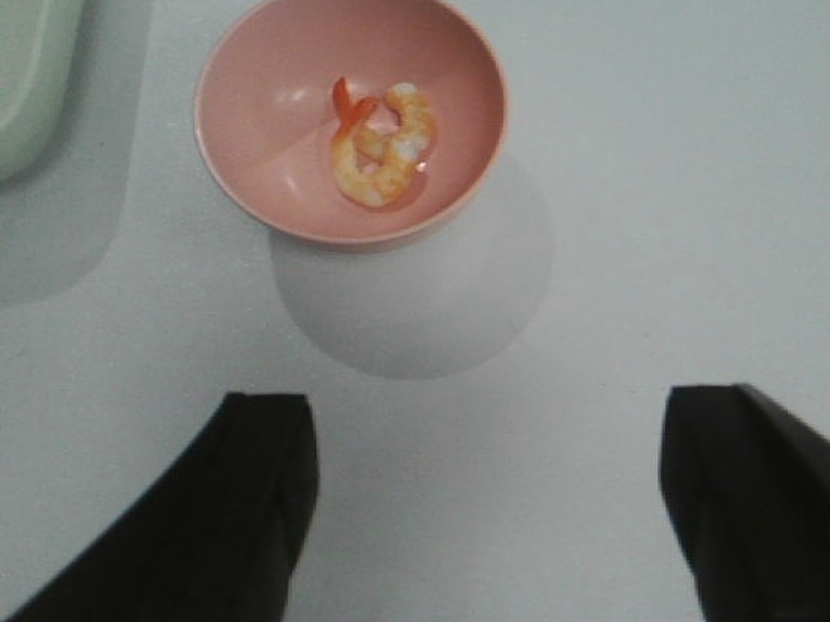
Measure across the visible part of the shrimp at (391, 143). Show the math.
Real size ≈ 4.7 cm
Opposite edges: (333, 142), (429, 144)
Size in pixels = √((429 − 333)² + (144 − 142)²) = 96 px
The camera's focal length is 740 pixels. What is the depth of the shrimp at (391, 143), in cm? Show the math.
Distance from the camera = focal length × real size / size in pixels = 740 × 4.7 / 96 = 36.2 cm
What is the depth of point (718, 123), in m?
0.393
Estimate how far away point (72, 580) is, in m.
0.074
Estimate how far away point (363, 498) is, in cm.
31.5
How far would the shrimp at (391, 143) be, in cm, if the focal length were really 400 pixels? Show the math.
Distance from the camera = focal length × real size / size in pixels = 400 × 4.7 / 96 = 19.6 cm
